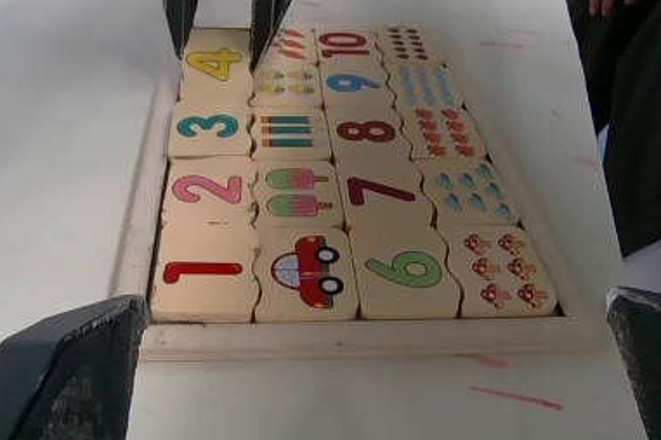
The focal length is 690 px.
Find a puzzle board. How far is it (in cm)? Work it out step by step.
Location: (332, 205)
Endpoints: (134, 195), (524, 187)
Size in the image = √((524 - 134)² + (195 - 187)²) = 390 px
Actual size ≈ 12.9 cm
Depth = focal length · actual size / size in the image = 690 · 12.9 / 390 = 22.8 cm
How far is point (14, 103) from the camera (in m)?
0.26
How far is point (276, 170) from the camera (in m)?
0.23
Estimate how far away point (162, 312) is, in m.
0.18
